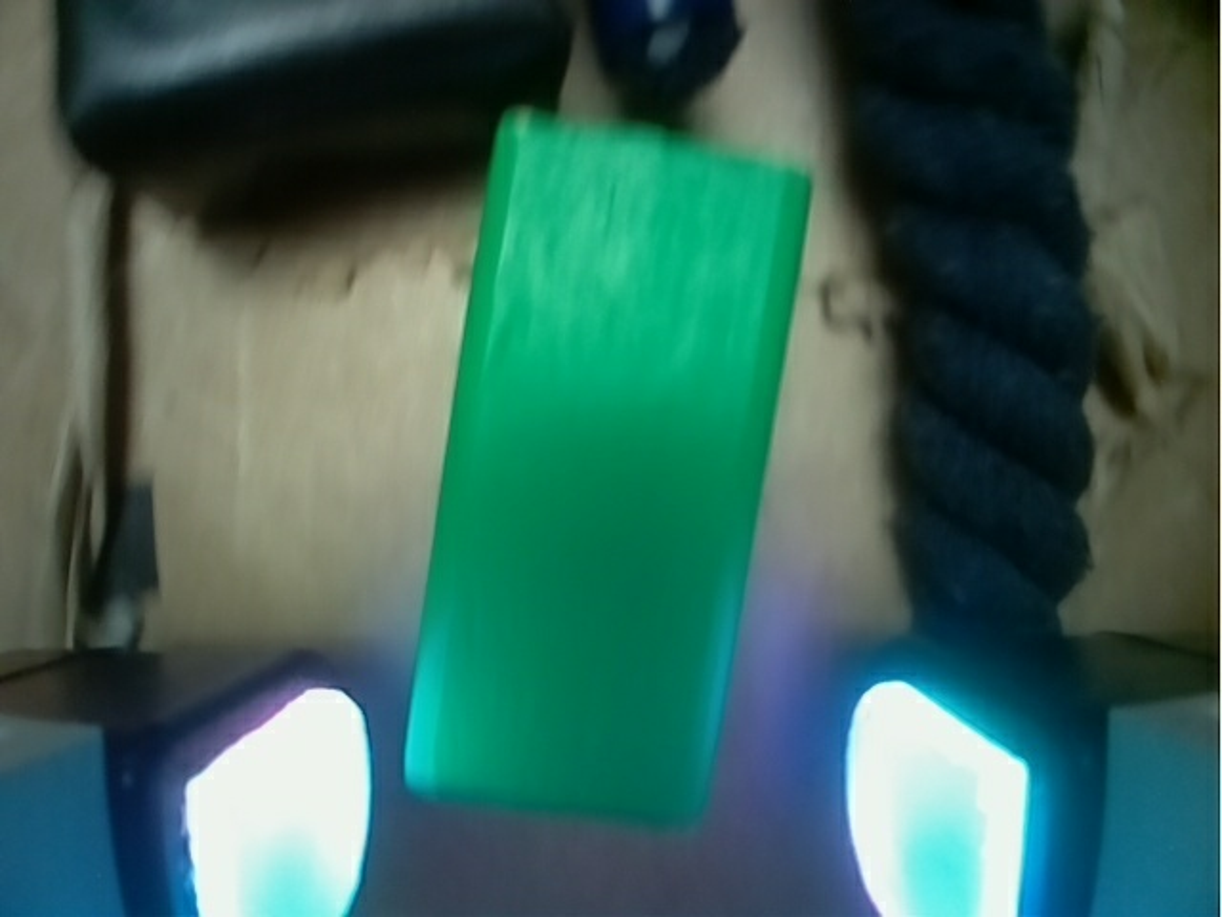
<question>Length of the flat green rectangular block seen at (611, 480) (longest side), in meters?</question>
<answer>It comes to about 0.060 m.</answer>
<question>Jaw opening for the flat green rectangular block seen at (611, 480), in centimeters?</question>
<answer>I'd put it at 2.7 cm.</answer>
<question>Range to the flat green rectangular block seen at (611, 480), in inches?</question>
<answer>About 2.1 in from the camera.</answer>
